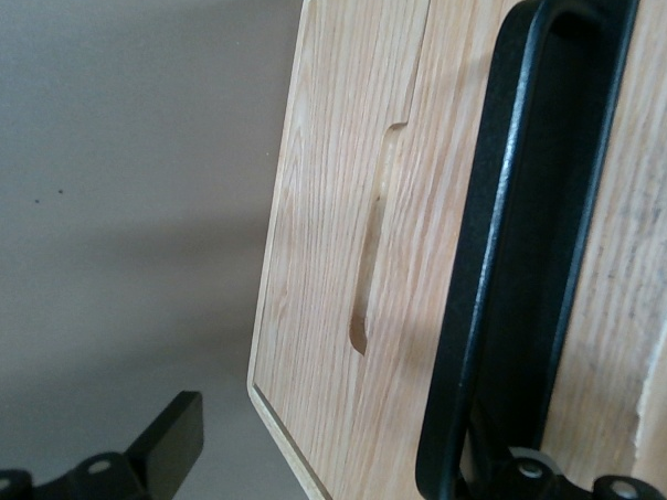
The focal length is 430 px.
which way to nudge the arm for the top drawer at pixel (664, 137), left or right
Answer in a sentence.
Answer:
To line up with the top drawer at pixel (664, 137), the gripper must shift right.
Homework: given the wrist camera view, must the robot's hand move up or down to point directly at the top drawer at pixel (664, 137)? Answer in a sentence.
Answer:
In the camera picture, the vertical way to aim at the top drawer at pixel (664, 137) is up.
Report the depth value at the top drawer at pixel (664, 137). Answer in a sentence.
Answer:
Relative to the camera, the top drawer at pixel (664, 137) sits at a depth of 10.3 cm.
